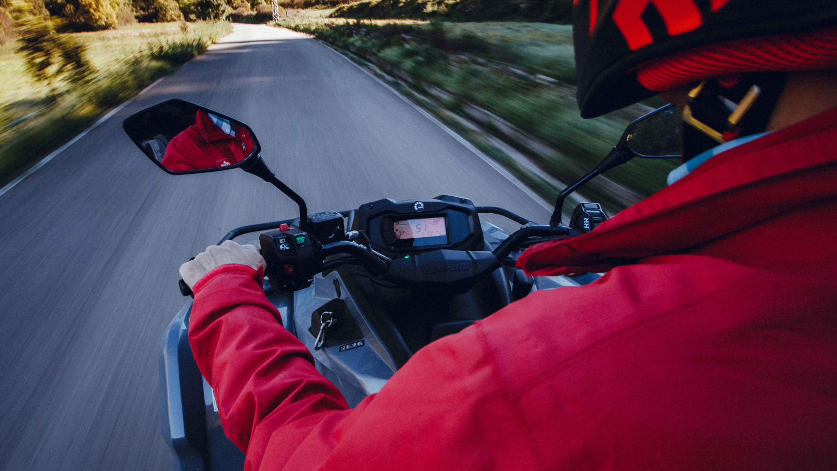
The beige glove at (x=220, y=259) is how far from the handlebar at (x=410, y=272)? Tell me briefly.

Straight line: 22.9 cm.

